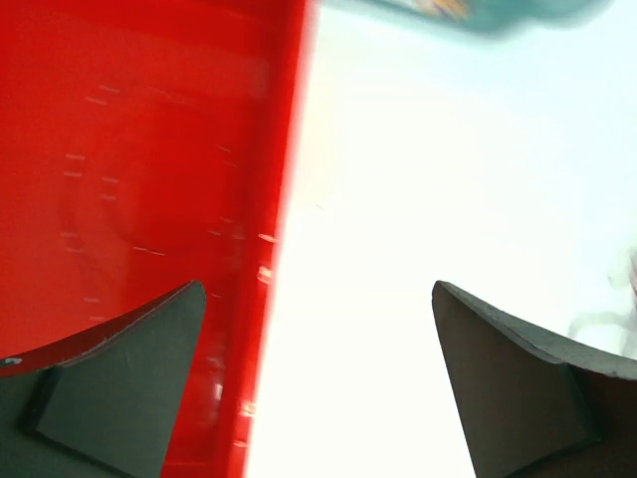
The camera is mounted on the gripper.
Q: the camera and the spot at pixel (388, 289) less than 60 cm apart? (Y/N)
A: Y
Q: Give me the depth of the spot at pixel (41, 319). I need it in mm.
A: 304 mm
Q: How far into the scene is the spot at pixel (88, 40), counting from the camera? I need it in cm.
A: 31.1 cm
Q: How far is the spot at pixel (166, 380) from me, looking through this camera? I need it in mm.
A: 114 mm
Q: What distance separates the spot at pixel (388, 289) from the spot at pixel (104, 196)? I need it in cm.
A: 26.1 cm
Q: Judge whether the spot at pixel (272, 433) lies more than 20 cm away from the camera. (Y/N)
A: Y
